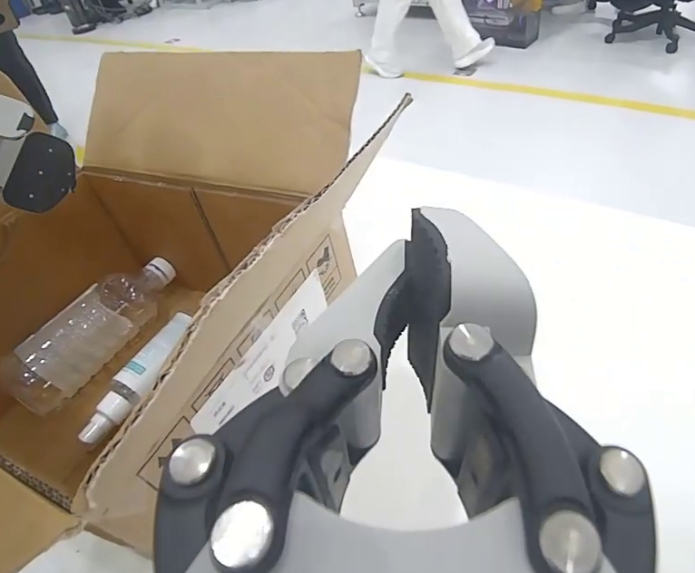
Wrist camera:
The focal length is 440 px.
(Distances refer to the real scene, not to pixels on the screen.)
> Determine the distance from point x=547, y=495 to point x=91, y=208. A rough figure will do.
approximately 0.48 m
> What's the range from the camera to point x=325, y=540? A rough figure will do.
approximately 0.06 m
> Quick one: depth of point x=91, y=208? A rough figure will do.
approximately 0.44 m
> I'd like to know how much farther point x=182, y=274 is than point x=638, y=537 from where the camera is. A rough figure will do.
approximately 0.41 m
